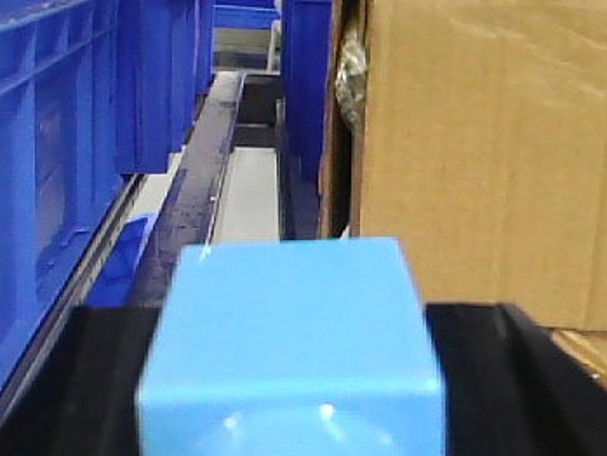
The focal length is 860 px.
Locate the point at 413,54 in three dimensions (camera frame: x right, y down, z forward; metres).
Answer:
(0.049, -0.076, 0.374)

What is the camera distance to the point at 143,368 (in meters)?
0.097

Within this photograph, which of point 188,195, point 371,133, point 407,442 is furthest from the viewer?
point 188,195

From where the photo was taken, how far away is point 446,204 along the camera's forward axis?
39.5cm

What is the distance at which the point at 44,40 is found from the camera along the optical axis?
41.5cm

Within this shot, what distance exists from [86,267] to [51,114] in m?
0.147

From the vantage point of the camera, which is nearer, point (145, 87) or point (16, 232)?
point (16, 232)

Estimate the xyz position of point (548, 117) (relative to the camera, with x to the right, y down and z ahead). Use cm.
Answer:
(10.8, -4.9, 37.9)

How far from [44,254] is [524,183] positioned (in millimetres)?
261

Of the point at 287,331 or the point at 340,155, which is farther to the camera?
the point at 340,155

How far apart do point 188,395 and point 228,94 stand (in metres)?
0.909

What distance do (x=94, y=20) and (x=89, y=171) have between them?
102 millimetres

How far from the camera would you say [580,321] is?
0.408m

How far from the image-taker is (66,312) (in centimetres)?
50.6

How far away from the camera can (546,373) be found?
92 mm

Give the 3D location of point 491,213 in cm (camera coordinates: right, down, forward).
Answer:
(8.6, -0.7, 39.5)

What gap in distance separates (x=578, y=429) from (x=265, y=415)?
0.029 m

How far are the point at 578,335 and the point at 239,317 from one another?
1.140 ft

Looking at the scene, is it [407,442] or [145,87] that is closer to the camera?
[407,442]

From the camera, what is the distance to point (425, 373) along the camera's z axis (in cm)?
8.5

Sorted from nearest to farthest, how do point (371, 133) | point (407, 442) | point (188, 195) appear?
1. point (407, 442)
2. point (371, 133)
3. point (188, 195)

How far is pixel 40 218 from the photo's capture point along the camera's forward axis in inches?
18.44

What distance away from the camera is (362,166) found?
0.393m
